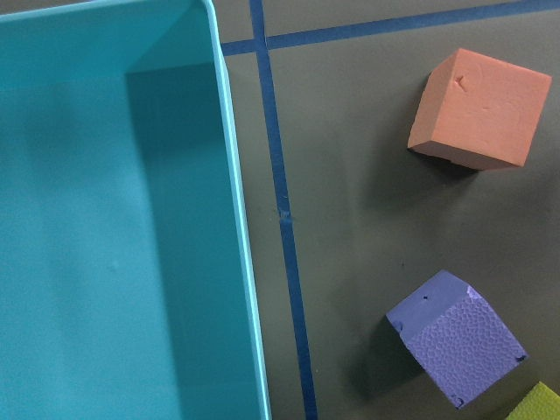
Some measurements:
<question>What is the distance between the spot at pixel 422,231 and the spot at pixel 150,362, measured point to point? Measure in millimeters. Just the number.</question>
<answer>247</answer>
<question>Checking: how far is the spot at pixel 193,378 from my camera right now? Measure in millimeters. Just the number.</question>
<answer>337</answer>
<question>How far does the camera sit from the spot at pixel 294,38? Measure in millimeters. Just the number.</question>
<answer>316</answer>
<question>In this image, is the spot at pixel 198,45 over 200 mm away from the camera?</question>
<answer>Yes.</answer>
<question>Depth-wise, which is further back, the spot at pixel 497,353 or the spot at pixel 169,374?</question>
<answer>spot at pixel 169,374</answer>
